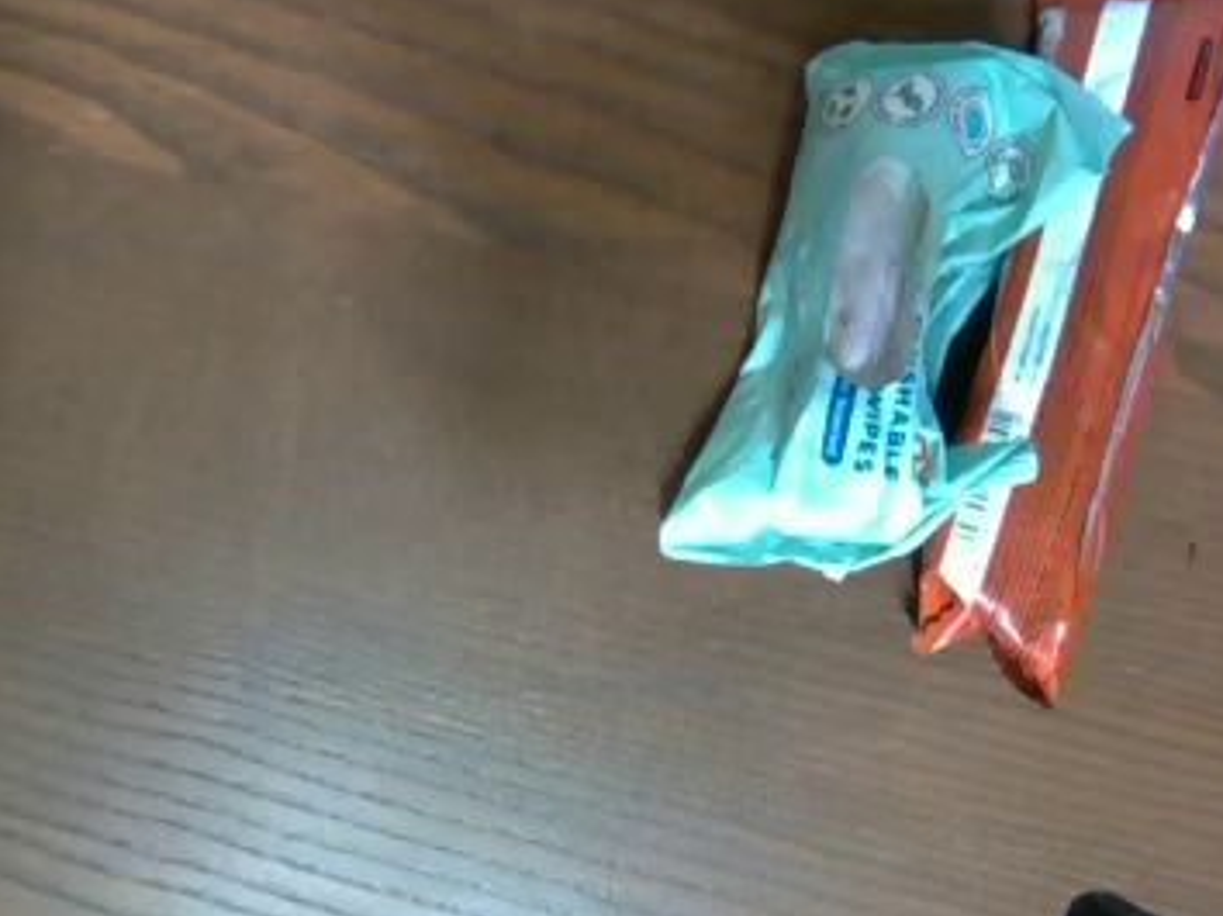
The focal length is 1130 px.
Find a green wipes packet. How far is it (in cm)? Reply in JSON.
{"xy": [962, 139], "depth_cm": 22.3}
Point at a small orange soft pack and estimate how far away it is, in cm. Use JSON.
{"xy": [1155, 8], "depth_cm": 23.3}
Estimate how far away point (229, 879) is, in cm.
27.4
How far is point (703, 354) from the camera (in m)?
0.267
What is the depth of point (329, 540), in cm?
27.0
